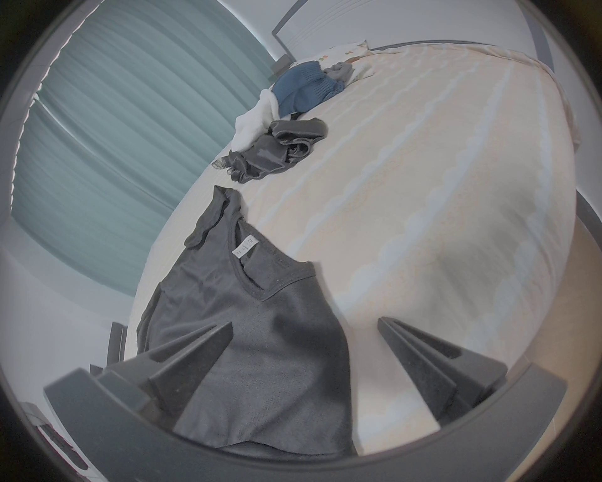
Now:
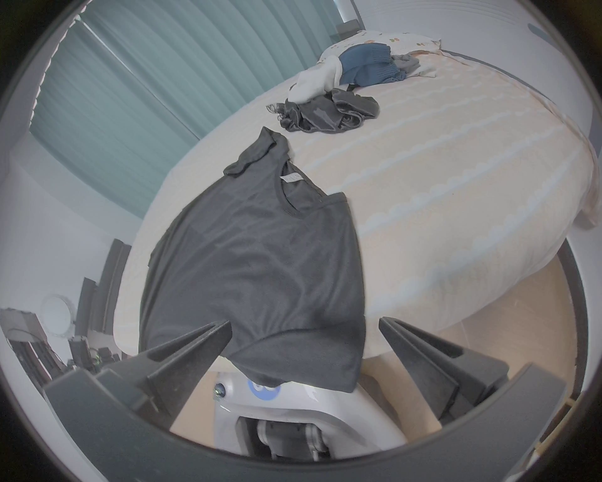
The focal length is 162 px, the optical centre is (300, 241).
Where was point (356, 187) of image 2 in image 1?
[323, 232]
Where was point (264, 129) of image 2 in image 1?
[216, 188]
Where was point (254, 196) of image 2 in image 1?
[212, 272]
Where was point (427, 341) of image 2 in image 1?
on the gripper
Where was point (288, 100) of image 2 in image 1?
[232, 150]
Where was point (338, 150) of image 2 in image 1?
[292, 189]
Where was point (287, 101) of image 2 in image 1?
[231, 152]
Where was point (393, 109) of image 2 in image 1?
[341, 120]
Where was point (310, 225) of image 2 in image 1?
[274, 308]
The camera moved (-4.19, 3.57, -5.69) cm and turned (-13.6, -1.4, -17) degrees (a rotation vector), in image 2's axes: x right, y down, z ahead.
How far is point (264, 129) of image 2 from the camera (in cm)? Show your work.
Match in image 1: (216, 188)
Lens distortion: too large to triangulate
Depth: about 35.5 cm
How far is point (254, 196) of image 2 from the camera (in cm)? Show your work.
Match in image 1: (212, 272)
Lens distortion: too large to triangulate
Depth: about 28.1 cm
